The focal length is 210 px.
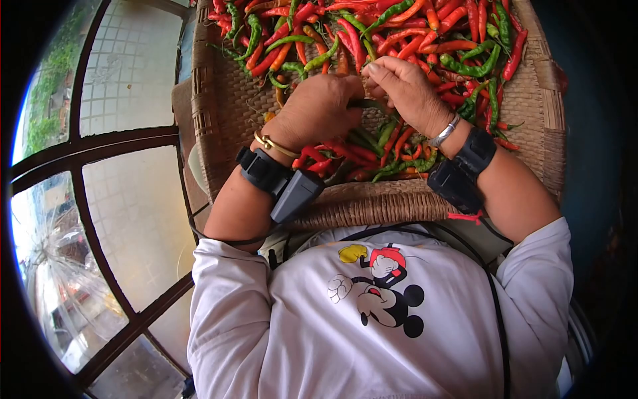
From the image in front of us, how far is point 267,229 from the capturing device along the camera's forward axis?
240mm

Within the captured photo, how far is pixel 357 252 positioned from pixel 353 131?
0.184 metres

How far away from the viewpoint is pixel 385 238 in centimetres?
27.6

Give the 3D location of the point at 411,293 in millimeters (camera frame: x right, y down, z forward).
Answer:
(87, 99, 173)

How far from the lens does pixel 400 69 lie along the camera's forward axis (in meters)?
0.184

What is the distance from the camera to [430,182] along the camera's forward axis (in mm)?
192

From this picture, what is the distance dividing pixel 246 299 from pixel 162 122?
1.081 metres

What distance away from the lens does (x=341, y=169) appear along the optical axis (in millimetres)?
331

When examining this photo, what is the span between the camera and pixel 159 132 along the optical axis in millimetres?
802

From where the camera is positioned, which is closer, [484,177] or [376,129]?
[484,177]

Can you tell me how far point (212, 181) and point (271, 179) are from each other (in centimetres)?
12.8

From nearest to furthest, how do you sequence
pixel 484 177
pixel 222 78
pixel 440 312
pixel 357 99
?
pixel 440 312
pixel 484 177
pixel 357 99
pixel 222 78

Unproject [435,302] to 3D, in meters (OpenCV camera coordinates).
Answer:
(0.107, 0.104, 0.154)

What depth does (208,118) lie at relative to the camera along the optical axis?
0.273 meters

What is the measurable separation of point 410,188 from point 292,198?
6.59 inches

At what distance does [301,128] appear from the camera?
0.205 m

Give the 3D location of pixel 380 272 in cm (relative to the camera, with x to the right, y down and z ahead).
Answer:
(6.1, 8.4, 20.3)

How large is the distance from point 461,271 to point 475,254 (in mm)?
92

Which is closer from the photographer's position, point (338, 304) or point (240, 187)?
point (338, 304)

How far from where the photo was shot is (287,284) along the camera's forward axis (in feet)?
0.675

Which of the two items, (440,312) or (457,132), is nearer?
(440,312)

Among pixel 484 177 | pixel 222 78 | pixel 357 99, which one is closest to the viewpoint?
pixel 484 177

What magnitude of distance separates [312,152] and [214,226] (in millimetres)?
184
